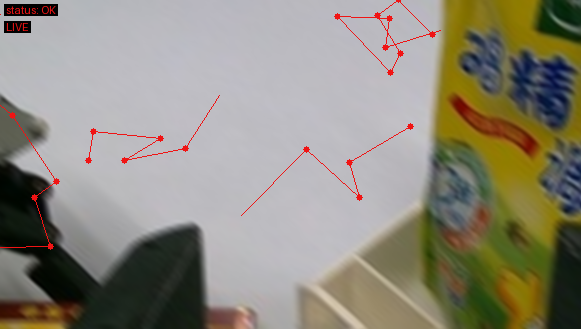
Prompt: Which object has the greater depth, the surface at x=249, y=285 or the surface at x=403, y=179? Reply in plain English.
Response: I'd go with the surface at x=403, y=179.

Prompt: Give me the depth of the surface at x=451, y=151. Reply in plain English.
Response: 22.1 centimeters from the camera.

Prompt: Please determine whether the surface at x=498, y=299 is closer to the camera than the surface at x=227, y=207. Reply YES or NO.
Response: YES.

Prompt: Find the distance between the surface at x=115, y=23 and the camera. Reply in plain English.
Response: Looks like 52.2 centimeters.

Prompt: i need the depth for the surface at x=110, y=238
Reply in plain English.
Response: Close to 33.6 centimeters.

